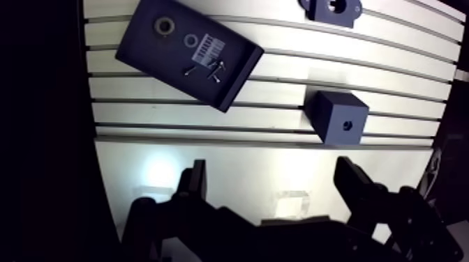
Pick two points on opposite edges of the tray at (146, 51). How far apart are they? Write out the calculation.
Actual span ≈ 12.8 cm
Edge pixels: (171, 86), (207, 16)
Span in the image = √((207 - 171)² + (86 - 16)²) = 79 px
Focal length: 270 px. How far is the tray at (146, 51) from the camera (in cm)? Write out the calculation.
Distance = focal length × actual span / span in the image = 270 × 12.8 / 79 = 43.7 cm
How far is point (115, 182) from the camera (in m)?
0.53
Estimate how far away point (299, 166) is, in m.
0.54
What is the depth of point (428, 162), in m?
0.56
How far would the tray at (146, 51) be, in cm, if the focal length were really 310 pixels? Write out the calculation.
Distance = focal length × actual span / span in the image = 310 × 12.8 / 79 = 50.2 cm
